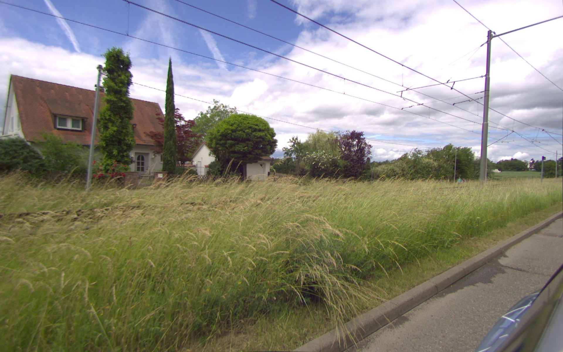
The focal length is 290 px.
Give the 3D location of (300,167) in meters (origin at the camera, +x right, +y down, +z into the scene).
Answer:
(3.08, -0.72, 38.66)

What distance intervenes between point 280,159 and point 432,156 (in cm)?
2987

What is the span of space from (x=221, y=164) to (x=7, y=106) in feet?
64.4

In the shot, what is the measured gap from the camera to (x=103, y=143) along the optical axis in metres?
18.5

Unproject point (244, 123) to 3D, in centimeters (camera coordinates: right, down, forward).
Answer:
(-269, -386, 2351)

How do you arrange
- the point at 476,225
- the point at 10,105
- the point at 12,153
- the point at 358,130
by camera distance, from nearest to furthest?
the point at 476,225, the point at 12,153, the point at 10,105, the point at 358,130

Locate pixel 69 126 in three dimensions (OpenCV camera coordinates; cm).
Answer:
(-1748, -372, 2445)

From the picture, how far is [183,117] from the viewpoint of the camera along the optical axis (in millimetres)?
26023

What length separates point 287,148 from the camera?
3656 centimetres

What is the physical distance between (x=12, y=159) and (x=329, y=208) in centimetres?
1774

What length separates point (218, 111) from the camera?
42.8 m

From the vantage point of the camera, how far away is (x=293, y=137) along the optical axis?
35484 millimetres

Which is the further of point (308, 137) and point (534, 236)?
point (308, 137)

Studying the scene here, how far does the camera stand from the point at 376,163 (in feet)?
117

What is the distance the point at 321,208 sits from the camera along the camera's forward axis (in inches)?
220

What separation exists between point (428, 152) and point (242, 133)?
4050 centimetres

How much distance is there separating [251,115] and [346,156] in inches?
538

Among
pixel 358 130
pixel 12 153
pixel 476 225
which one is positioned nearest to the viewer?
pixel 476 225

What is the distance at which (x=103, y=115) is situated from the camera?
61.3 ft

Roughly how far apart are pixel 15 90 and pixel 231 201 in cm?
2872

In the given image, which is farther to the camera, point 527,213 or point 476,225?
point 527,213

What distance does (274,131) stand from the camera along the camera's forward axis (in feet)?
84.4
